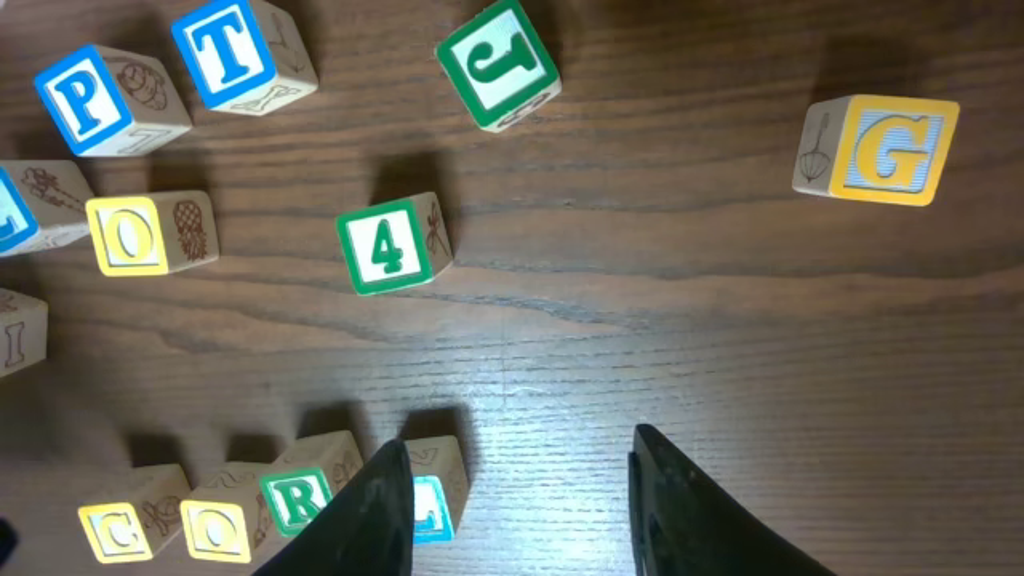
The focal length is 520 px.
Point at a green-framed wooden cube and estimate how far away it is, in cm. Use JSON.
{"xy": [396, 247], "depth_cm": 18.0}
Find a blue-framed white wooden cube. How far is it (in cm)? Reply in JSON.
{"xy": [236, 37], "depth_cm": 17.0}
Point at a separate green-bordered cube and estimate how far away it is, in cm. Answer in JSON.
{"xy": [496, 61], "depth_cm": 16.2}
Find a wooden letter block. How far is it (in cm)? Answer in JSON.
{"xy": [876, 138], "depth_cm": 15.1}
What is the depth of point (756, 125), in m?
0.183
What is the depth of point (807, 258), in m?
0.191
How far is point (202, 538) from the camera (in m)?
0.224
